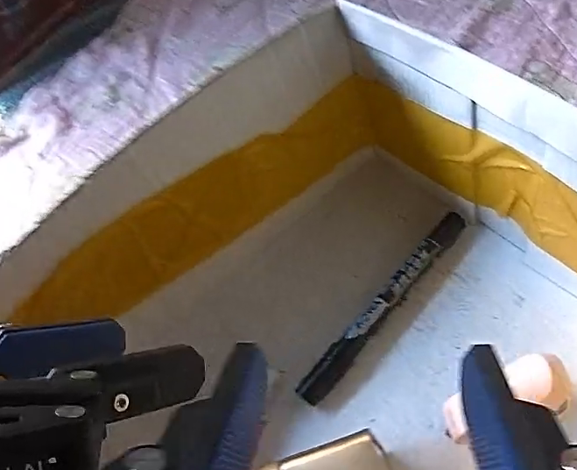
Comparing how far the white cardboard box located at (538, 113) and pixel (88, 187) are from the camera, the farther is pixel (88, 187).
Between pixel (225, 3) and pixel (172, 319), the lens is nearest to pixel (172, 319).
Looking at pixel (126, 249) and pixel (154, 362), the one further back is pixel (126, 249).
The depth at pixel (84, 167) is 18 in.
In this image, the depth of pixel (9, 334) is roughly 7 in.
The white cardboard box located at (538, 113) and pixel (225, 3) are 17 in apart.
Taking depth into account, pixel (88, 187) and pixel (154, 362) are 5 in apart.
The direct distance between pixel (84, 167) and pixel (9, 334) works out to 12 in.
